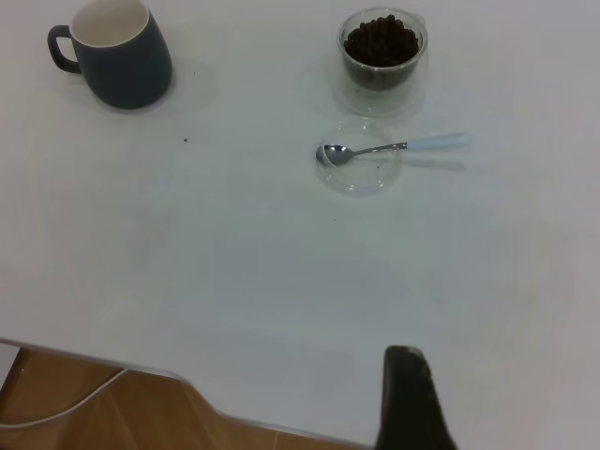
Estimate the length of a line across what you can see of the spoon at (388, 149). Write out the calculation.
Actual size ≈ 15.5 cm
Edge pixels: (317, 156), (468, 143)
Apparent size = √((468 - 317)² + (156 - 143)²) = 152 px
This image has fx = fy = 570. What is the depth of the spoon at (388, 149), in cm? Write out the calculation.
Depth = focal length × actual size / apparent size = 570 × 15.5 / 152 = 58.1 cm
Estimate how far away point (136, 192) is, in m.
0.577
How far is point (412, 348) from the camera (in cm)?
48.3
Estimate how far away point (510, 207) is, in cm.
54.7
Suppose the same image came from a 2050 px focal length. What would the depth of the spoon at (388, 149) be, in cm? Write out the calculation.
Depth = focal length × actual size / apparent size = 2050 × 15.5 / 152 = 209.0 cm
